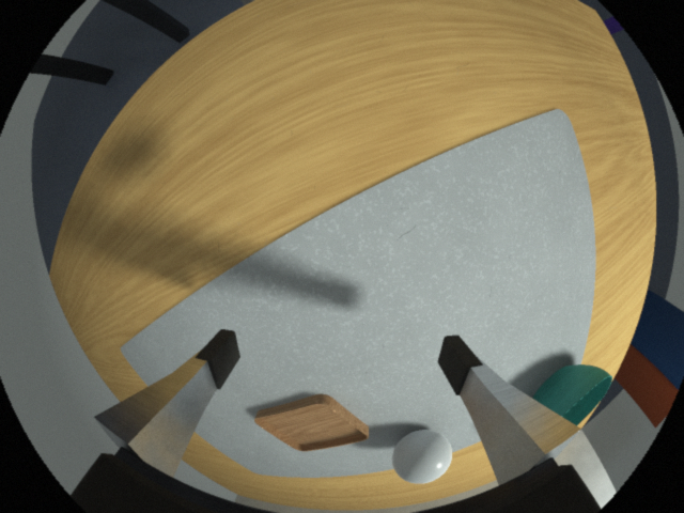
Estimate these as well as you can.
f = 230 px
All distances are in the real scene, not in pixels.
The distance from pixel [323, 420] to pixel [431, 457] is 11.8 centimeters.
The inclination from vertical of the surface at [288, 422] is 90 degrees.
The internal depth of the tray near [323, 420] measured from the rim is 1.0 centimeters.
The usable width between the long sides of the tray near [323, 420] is 8.2 centimeters.
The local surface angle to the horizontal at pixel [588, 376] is 76 degrees.
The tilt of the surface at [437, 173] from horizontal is 0 degrees.
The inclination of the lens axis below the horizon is 73 degrees.
